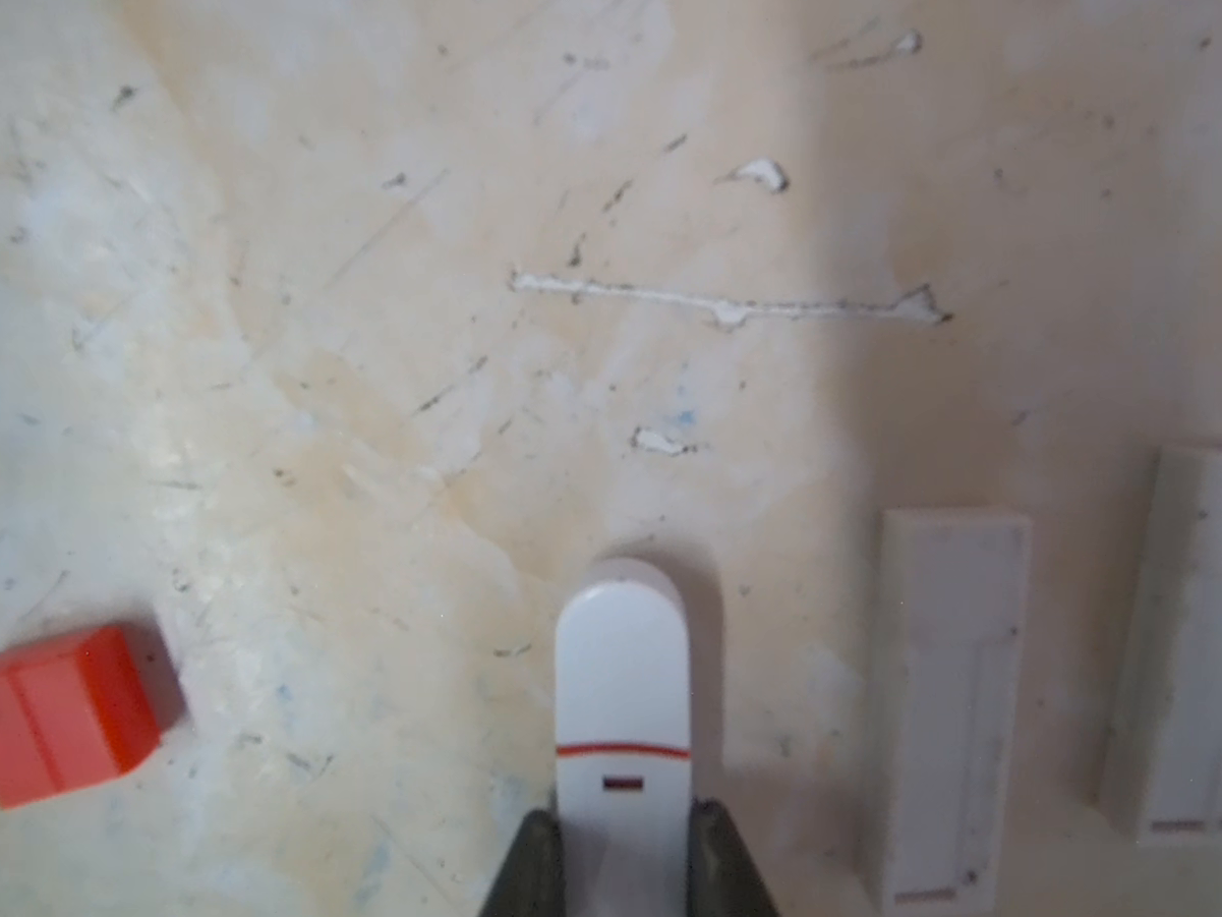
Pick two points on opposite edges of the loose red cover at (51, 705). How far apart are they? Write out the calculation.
Actual span ≈ 1.7 cm
Edge pixels: (30, 644), (81, 787)
Span in the image = sqrt((81 - 30)^2 + (787 - 644)^2) = 152 px
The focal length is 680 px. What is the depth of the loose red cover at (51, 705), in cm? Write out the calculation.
Distance from the camera = focal length * actual span / span in the image = 680 * 1.7 / 152 = 7.6 cm
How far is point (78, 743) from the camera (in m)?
0.08
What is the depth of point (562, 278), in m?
0.09
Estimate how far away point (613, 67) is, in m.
0.08
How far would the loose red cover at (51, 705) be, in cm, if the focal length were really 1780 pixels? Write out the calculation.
Distance from the camera = focal length * actual span / span in the image = 1780 * 1.7 / 152 = 19.9 cm
